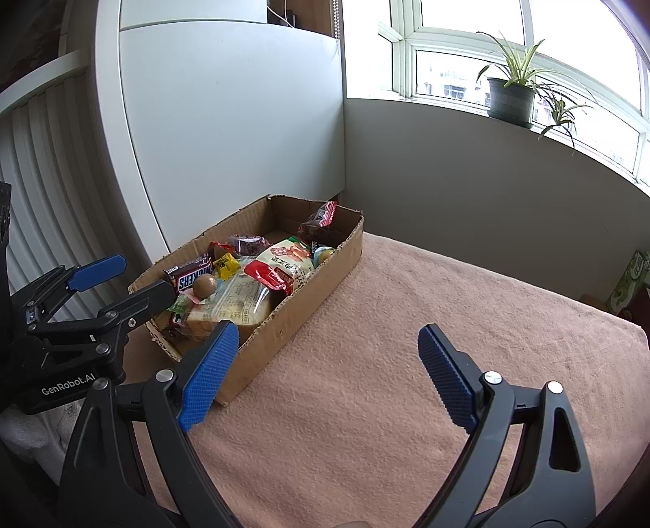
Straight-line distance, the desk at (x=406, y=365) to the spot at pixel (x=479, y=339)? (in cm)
around 8.8cm

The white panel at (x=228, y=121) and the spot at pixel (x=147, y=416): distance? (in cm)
around 44.9cm

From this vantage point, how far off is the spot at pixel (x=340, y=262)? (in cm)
around 26.2cm

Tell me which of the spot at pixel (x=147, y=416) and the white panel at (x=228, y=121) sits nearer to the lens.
the spot at pixel (x=147, y=416)

